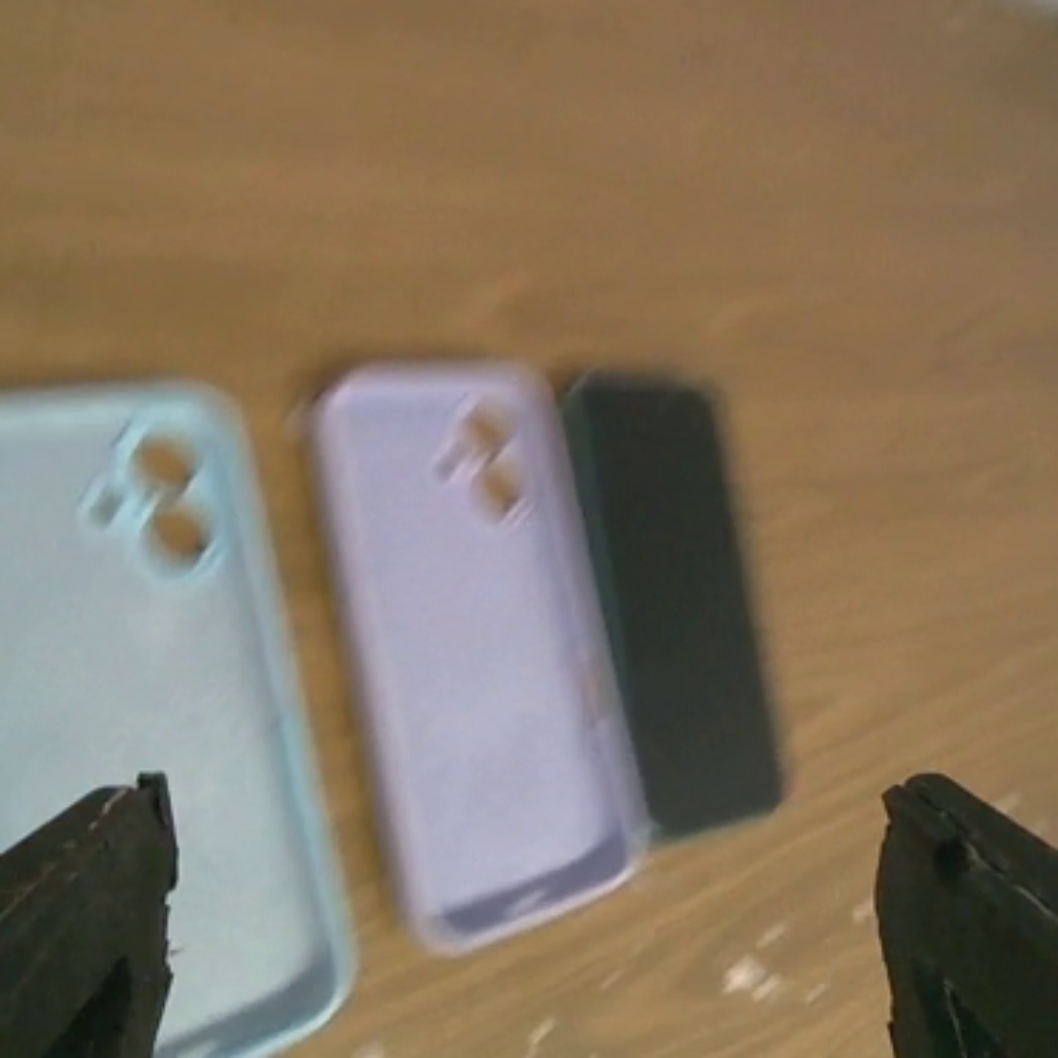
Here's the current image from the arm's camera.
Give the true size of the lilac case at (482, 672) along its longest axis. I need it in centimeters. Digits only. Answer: 15.4
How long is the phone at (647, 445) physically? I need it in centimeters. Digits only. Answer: 14.5
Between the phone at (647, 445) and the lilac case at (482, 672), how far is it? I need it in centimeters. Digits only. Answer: 10.0
